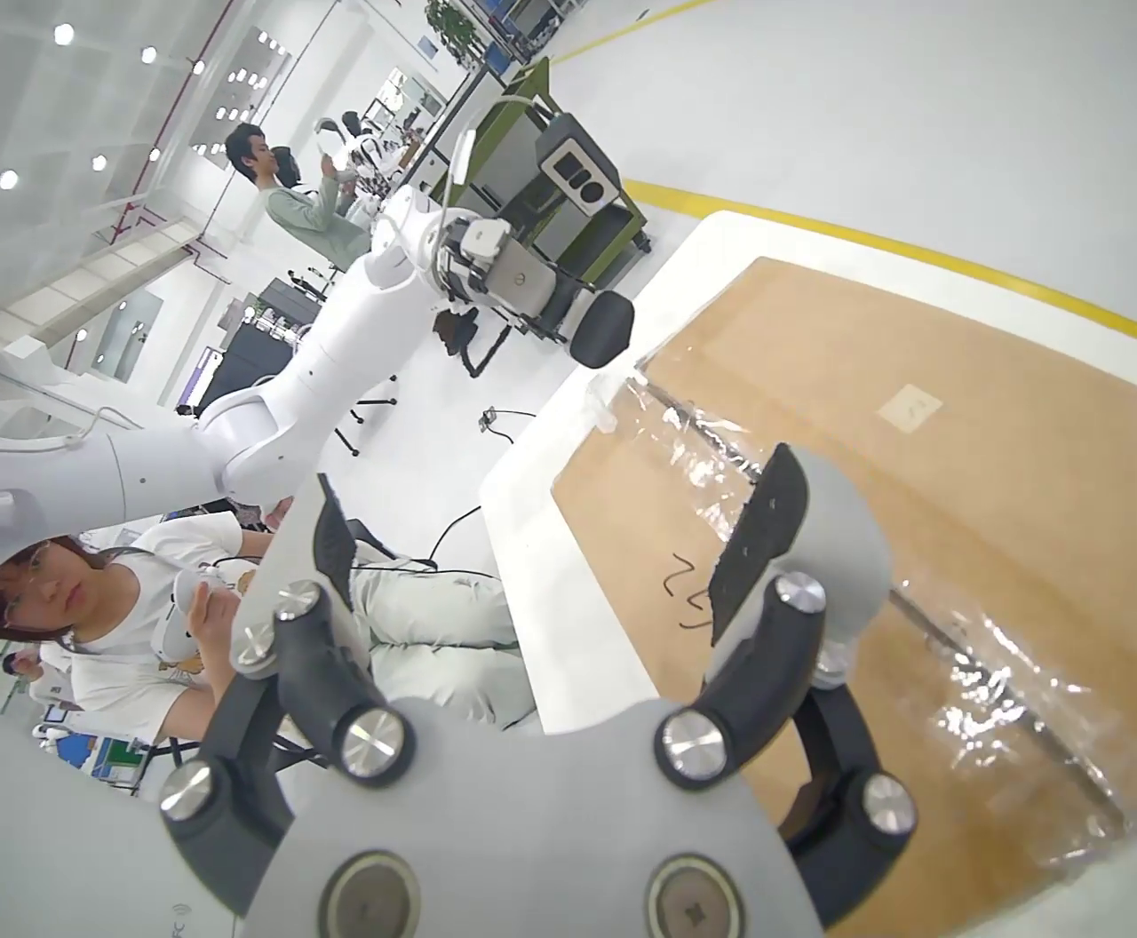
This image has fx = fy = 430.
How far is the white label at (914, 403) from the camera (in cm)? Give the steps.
Real span ~ 2.1 cm
Endpoints: (893, 424), (926, 393)
Apparent span = sqrt((926 - 893)**2 + (424 - 393)**2) = 45 px
Depth = focal length * real span / apparent span = 430 * 2.1 / 45 = 20.1 cm
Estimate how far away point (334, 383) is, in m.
0.424
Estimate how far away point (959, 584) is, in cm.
14.9
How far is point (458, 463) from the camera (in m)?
2.184
